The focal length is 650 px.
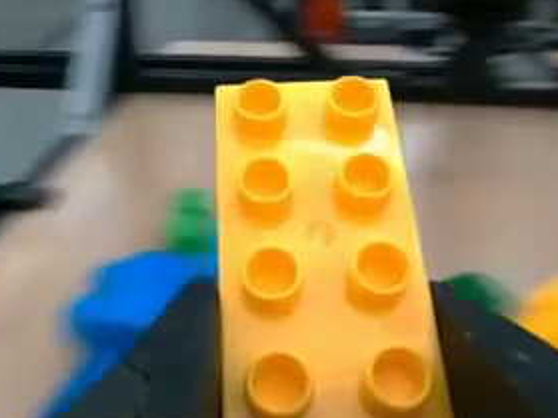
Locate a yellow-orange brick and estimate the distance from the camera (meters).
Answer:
(321, 269), 0.102 meters

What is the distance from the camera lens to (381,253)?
101mm

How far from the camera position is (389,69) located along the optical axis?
68.7 cm

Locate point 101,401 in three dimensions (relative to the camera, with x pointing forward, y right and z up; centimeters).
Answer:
(6.6, -1.8, -2.0)

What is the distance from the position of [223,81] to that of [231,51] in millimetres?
119

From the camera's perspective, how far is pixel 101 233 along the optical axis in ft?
1.489

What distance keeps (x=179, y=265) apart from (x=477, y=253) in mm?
197

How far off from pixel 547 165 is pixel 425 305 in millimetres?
481

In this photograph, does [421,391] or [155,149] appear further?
[155,149]

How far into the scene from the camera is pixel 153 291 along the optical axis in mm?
348

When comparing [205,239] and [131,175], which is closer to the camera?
[205,239]

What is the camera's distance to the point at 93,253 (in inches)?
17.01

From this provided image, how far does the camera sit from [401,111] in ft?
2.091

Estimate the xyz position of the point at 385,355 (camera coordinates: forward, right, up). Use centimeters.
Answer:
(9.2, 1.5, -2.1)

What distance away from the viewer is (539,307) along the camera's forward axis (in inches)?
13.34

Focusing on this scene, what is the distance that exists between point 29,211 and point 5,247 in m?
0.045

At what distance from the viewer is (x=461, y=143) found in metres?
0.573

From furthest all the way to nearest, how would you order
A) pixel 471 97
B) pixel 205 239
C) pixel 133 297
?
1. pixel 471 97
2. pixel 205 239
3. pixel 133 297
